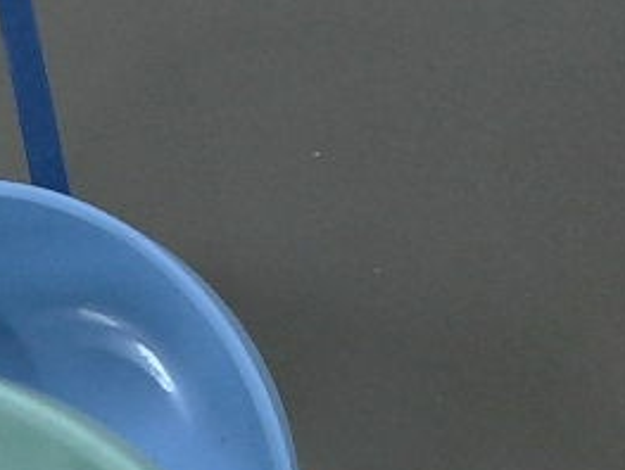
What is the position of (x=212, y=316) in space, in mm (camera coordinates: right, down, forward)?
(-21, 17, 232)

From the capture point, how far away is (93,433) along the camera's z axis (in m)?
0.17

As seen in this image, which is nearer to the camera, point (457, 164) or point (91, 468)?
point (91, 468)

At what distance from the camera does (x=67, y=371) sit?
0.26 m

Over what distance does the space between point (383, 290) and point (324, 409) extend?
0.03 m

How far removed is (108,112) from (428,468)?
11.3cm

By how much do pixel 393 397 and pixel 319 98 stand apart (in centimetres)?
7.1

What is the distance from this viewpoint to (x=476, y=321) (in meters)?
0.25

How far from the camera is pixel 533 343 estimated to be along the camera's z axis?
0.24 metres

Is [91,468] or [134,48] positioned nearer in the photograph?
[91,468]

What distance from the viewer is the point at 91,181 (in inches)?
10.50

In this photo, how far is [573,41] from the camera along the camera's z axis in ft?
0.79

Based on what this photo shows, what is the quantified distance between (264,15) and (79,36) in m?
0.05

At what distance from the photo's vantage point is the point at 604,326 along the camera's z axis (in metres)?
0.24

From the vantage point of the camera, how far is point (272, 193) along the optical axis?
0.843 ft

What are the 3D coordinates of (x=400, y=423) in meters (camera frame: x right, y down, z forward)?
(0.020, 0.043, 0.252)

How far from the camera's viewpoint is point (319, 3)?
0.832 ft

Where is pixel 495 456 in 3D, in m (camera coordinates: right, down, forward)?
(0.040, 0.049, 0.247)

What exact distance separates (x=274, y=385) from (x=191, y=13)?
0.297 ft

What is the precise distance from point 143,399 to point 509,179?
0.319ft
